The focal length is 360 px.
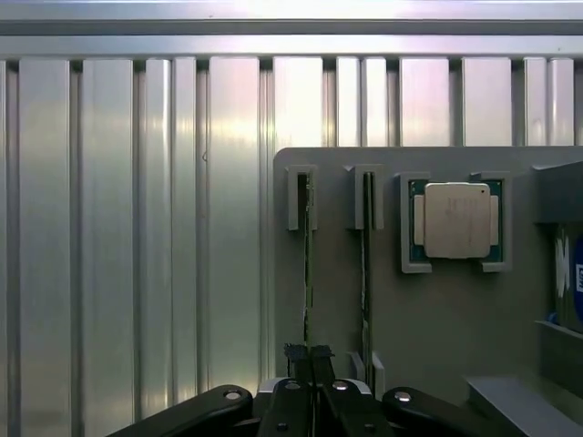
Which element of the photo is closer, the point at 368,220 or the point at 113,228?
the point at 368,220

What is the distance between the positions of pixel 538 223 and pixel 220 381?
8.58 inches

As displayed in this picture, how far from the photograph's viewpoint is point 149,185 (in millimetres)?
224

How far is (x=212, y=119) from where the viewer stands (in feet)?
0.73

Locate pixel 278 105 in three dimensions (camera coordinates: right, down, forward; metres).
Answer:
(-0.008, -0.074, 0.224)

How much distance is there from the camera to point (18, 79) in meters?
0.22

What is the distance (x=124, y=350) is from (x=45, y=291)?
6.2cm

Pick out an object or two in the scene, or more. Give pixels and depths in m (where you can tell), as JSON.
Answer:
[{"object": "ram", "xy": [307, 264]}, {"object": "holder", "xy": [437, 309], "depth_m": 0.215}, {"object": "square silver processor chip", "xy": [457, 220], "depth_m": 0.202}, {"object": "blue-labelled drive", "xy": [573, 277], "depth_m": 0.197}]

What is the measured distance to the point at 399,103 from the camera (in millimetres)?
225

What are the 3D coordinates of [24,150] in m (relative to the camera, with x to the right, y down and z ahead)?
(-0.167, -0.045, 0.221)

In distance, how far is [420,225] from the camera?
20.3 centimetres

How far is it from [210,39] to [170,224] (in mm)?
119

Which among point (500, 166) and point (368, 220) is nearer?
point (368, 220)

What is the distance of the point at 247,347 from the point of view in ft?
0.73

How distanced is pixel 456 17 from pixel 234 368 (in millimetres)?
261

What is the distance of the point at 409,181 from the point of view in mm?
206

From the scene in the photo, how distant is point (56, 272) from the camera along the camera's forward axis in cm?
22.1
